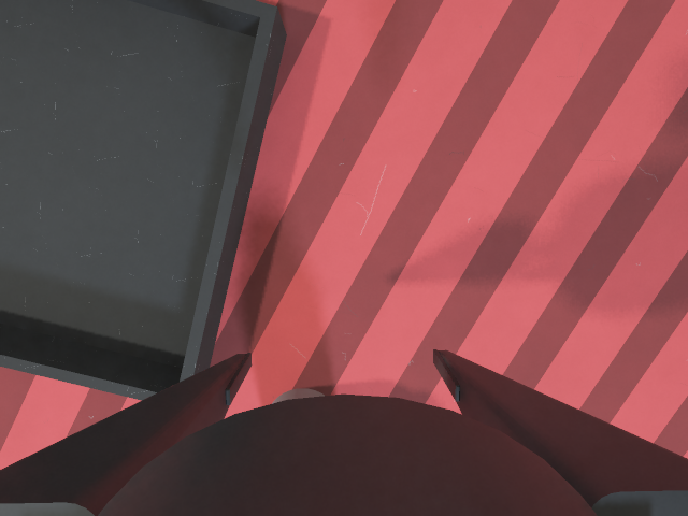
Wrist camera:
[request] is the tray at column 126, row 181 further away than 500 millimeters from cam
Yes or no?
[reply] No.
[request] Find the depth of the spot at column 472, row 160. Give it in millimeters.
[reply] 251 millimeters.
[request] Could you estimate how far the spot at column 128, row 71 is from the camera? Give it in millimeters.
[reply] 238 millimeters.
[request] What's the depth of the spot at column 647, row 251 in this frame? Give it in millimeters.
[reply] 261 millimeters.
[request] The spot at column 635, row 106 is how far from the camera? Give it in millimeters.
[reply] 247 millimeters.
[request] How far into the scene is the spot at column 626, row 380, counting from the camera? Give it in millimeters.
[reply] 274 millimeters.
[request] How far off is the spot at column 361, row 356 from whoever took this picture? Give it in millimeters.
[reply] 270 millimeters.
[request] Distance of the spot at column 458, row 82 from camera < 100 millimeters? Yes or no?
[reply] No.
